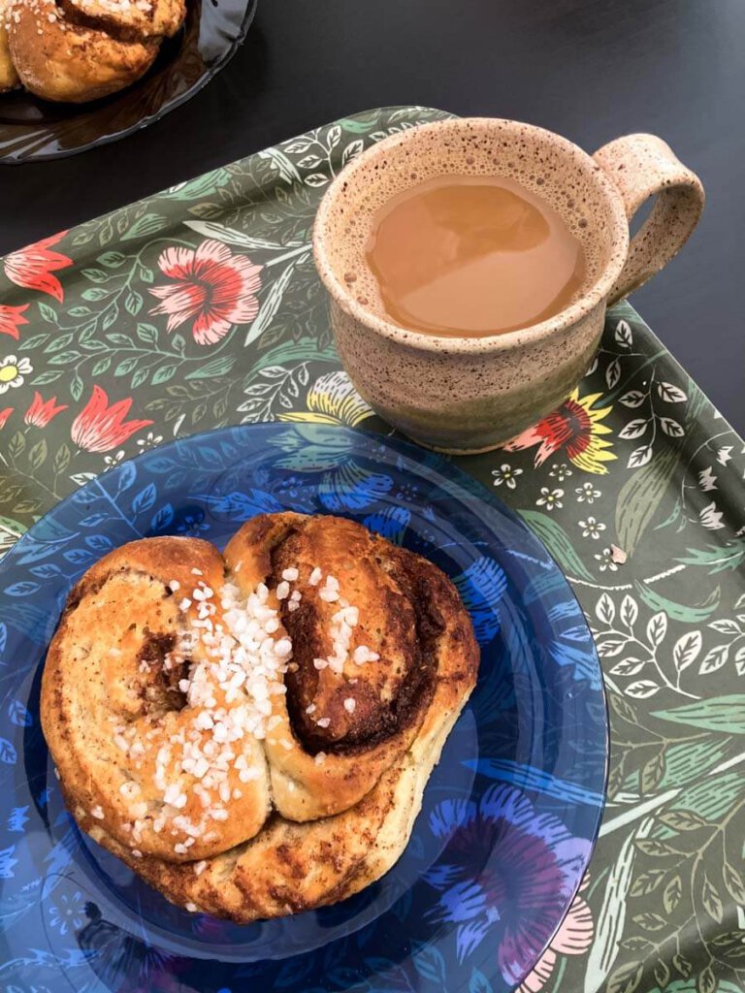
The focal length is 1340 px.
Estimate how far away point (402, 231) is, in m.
0.421
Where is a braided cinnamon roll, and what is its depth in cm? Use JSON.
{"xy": [256, 709], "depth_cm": 36.6}
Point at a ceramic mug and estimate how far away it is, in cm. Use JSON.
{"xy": [512, 360], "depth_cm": 38.7}
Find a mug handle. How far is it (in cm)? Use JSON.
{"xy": [666, 213], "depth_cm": 40.9}
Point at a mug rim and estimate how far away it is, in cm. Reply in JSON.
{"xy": [464, 340], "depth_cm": 37.8}
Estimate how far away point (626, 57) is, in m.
0.585
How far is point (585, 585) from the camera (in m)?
0.433
